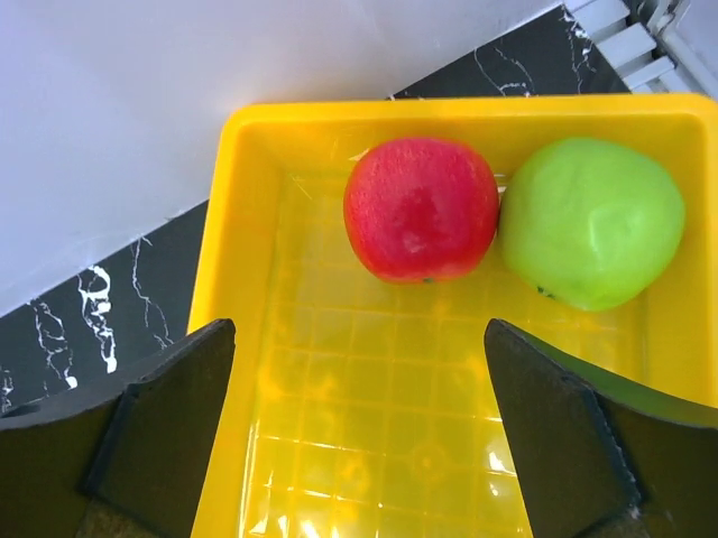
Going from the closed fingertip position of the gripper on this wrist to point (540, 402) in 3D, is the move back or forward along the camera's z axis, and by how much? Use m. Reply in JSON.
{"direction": "back", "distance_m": 0.044}

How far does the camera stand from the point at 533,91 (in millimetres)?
275

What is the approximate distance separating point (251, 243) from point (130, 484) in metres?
0.18

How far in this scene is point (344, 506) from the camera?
0.812 ft

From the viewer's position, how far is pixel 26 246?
273 mm

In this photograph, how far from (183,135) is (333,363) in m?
0.16

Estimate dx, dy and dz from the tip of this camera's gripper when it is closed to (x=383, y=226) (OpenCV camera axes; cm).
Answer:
(1.1, -4.0, 4.7)

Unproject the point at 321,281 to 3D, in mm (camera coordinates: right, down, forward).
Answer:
(-26, 5, 276)

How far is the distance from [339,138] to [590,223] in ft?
0.46

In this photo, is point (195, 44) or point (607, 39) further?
point (607, 39)

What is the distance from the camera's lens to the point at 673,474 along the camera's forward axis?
0.06m

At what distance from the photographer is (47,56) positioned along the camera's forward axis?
174 millimetres

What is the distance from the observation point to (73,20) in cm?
16.6

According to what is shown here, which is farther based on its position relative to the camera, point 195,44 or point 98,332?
point 98,332

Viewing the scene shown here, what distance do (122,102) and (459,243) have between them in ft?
0.57

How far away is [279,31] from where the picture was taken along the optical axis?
0.692ft

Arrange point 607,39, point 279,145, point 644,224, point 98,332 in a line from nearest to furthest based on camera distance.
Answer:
point 644,224, point 279,145, point 607,39, point 98,332

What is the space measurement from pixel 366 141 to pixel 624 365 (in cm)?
18.5

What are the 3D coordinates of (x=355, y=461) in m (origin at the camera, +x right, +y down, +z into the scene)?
(-0.005, 0.108, 0.251)

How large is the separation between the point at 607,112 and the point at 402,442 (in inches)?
7.75

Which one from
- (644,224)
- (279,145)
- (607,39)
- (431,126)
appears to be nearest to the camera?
(644,224)

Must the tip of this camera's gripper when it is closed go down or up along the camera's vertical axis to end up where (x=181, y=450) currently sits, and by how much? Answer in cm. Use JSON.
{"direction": "down", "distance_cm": 2.4}

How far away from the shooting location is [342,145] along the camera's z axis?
25.5 cm

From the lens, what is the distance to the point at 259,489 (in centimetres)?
25.9

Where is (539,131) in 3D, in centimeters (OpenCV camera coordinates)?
(8.6, -7.0, 21.5)

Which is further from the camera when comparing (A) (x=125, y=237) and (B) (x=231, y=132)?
(A) (x=125, y=237)

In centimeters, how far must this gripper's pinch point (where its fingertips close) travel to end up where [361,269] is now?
12.5
